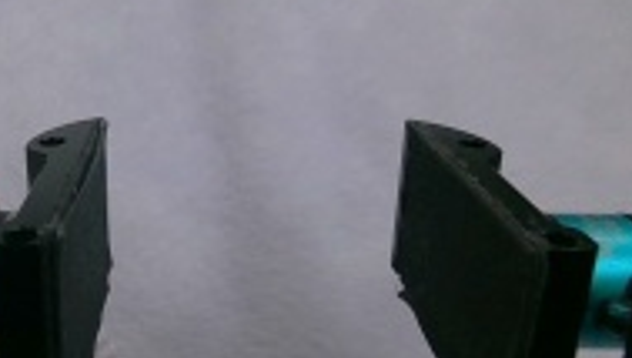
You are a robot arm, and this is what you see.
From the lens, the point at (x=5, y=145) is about 5.4 in away.
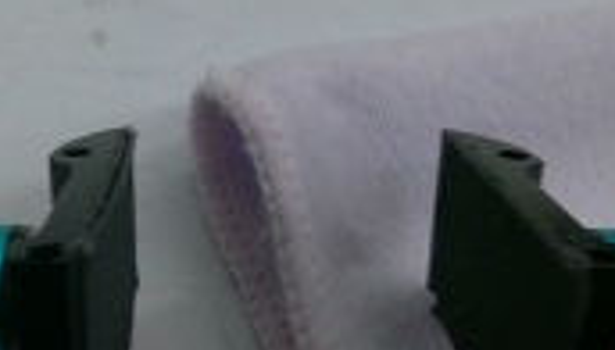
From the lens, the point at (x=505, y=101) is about 5.6 in away.
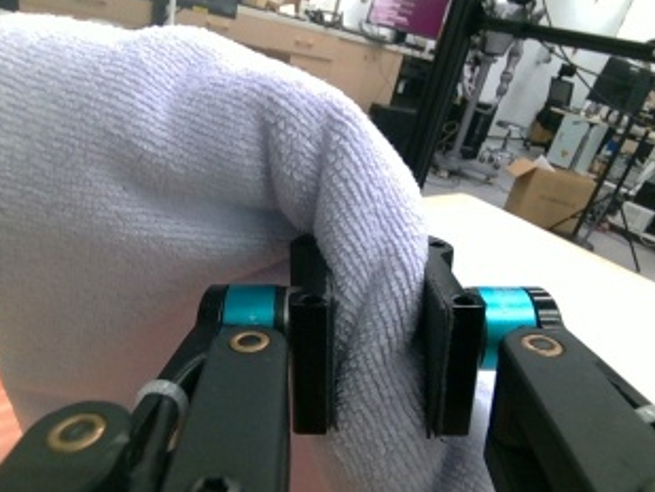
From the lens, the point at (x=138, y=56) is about 4.2 in away.
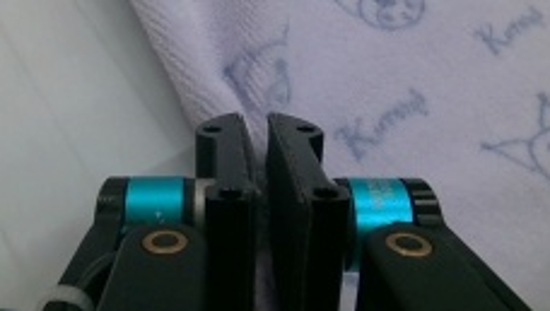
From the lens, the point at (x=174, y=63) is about 4.3 in away.
